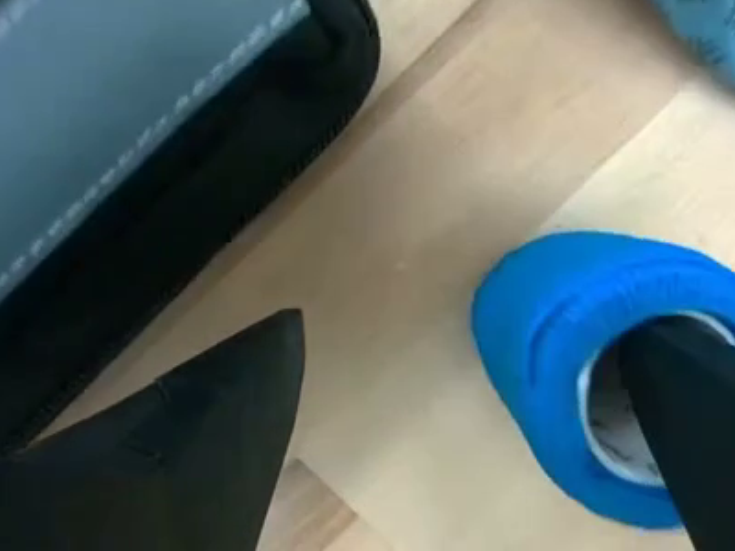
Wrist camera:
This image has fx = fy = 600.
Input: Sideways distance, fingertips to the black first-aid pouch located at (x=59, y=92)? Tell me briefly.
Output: Estimate: 5.5 centimetres left.
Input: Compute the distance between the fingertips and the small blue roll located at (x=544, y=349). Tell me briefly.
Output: About 1.8 centimetres.
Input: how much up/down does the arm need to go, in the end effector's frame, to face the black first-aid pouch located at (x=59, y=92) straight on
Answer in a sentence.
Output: It's 4.6 centimetres up.
